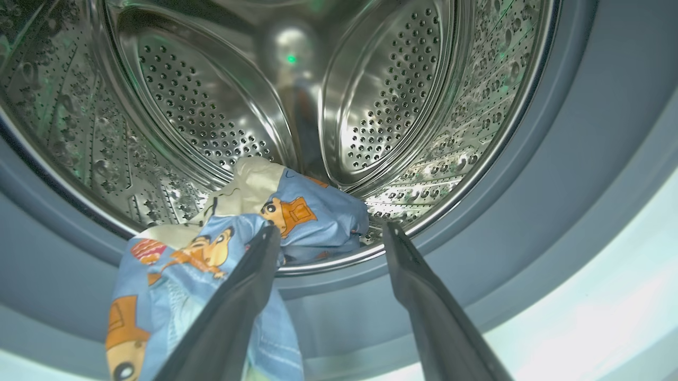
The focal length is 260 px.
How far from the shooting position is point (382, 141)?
0.469 meters

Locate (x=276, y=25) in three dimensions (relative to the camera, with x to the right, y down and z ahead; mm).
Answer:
(-85, -225, 365)

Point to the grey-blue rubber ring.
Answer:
(535,175)

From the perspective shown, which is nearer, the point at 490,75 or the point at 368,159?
the point at 490,75

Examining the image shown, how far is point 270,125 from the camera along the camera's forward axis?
438 millimetres

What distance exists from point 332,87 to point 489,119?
231 mm

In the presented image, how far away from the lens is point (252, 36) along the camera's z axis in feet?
1.223

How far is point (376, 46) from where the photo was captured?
40.0 cm

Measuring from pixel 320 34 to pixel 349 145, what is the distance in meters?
0.180

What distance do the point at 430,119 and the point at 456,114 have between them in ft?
0.179

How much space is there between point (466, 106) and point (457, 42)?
4.18 inches

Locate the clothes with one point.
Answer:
[232,233]

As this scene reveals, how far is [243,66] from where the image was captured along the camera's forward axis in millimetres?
396

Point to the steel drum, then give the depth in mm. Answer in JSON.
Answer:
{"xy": [212, 100], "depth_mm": 412}

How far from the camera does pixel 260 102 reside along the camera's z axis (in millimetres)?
421

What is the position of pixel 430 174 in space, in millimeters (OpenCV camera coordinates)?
(142, -14, 395)

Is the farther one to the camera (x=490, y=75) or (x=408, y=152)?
(x=408, y=152)

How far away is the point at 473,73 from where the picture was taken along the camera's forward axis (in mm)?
366

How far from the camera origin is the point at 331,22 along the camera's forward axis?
37.1 centimetres
